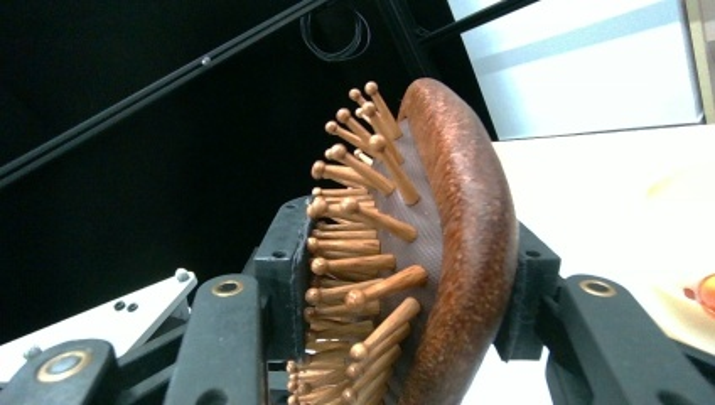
Check which of the hairbrush located at x=459, y=228 and the surface at x=149, y=48 is farther from the camera.
A) the hairbrush located at x=459, y=228
B) the surface at x=149, y=48
Answer: B
Need the closer of the surface at x=166, y=152 and the surface at x=417, y=70 to the camera.
A) the surface at x=166, y=152
B) the surface at x=417, y=70
Answer: A
Measure how much further back the surface at x=120, y=189 is relative to the surface at x=280, y=242.
A) 39.1in
B) 5.3in
C) 10.4in
D) 20.2in
Answer: A
Please report the distance between the lens and the surface at x=201, y=43.
A) 20.9in
B) 197.4in
C) 44.1in
D) 93.3in
Answer: C
Find the distance between the surface at x=88, y=265 and the camera.
A) 42.7in
B) 89.7in
C) 61.9in
Answer: A
need distance the hairbrush located at x=459, y=228 to the surface at x=88, y=265
A) 51.9in
B) 21.9in
C) 33.7in
D) 79.8in
Answer: A
